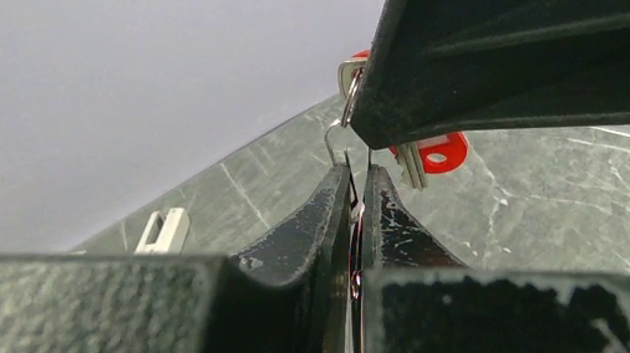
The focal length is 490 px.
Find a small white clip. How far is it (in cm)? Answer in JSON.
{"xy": [163, 235], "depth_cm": 53.7}
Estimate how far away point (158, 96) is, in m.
0.65
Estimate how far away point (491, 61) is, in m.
0.10
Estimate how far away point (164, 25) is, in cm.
62.8
